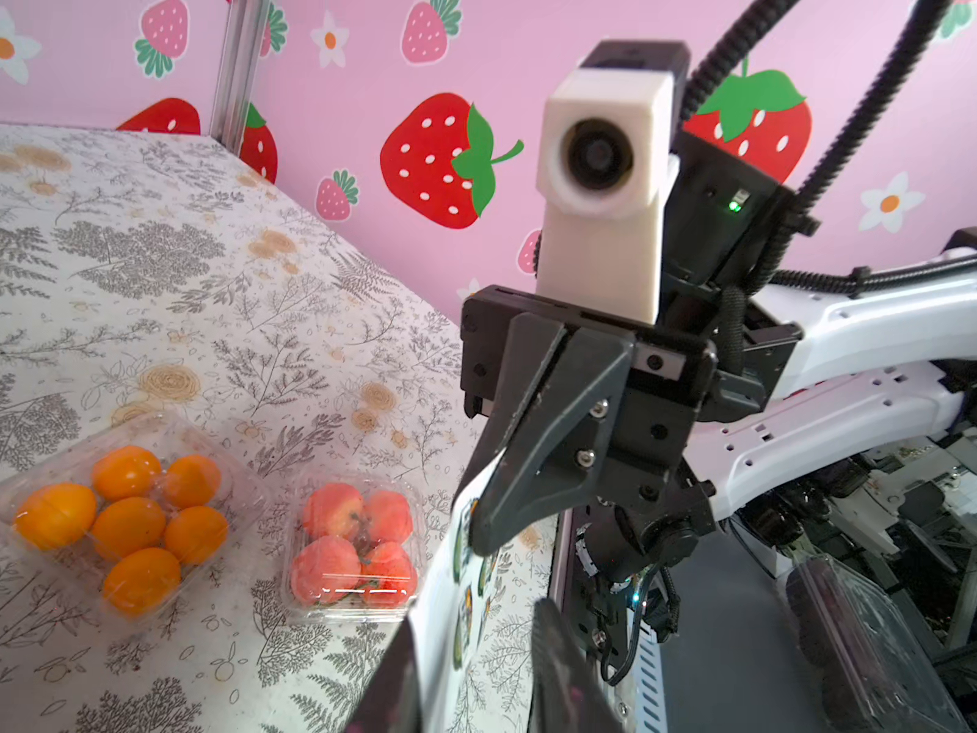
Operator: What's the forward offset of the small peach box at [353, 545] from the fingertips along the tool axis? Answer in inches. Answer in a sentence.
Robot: The approach-axis offset between the TCP and the small peach box at [353, 545] is 5.5 inches.
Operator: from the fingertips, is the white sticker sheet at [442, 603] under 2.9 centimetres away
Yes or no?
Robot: yes
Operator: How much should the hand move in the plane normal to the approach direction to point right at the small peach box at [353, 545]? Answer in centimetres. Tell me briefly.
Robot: You'd move 9.2 centimetres to the left and 13.3 centimetres down.
